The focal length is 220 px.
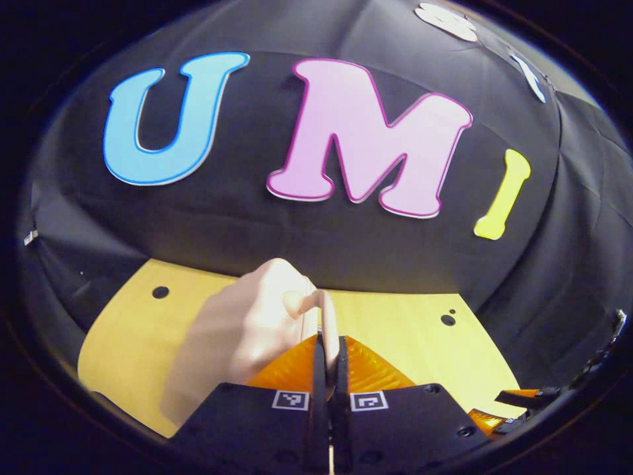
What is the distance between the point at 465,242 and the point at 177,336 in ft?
2.620

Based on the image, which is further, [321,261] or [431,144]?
[321,261]

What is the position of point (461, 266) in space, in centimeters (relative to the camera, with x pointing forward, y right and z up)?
(54.4, 44.3, -10.2)

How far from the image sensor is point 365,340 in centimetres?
48.1

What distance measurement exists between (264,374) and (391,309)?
1.948ft

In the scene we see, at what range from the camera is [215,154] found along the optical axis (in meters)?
0.323

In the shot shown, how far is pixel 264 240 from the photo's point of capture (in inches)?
18.39

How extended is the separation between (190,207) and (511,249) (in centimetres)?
94.3

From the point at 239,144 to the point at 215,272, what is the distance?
1.448 ft

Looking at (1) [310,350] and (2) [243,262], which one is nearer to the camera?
(1) [310,350]

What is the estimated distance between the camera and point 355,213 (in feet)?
1.377

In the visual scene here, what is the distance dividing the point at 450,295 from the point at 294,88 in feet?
2.800

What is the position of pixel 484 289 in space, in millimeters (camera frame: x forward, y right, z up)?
(621, 651, -233)

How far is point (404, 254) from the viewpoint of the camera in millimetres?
503

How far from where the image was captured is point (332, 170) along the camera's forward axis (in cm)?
35.7

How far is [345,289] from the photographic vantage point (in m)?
0.631

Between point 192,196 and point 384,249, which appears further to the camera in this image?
point 384,249

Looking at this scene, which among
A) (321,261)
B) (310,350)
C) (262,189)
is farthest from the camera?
(321,261)

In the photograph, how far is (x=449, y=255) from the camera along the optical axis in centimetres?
51.0

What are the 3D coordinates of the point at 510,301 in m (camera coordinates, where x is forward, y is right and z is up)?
(0.567, 0.799, -0.301)

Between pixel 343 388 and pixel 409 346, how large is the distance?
52.4 cm

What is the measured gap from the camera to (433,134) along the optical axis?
0.311 m

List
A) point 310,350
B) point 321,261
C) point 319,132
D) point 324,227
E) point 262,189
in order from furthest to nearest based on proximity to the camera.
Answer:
point 321,261
point 324,227
point 262,189
point 319,132
point 310,350
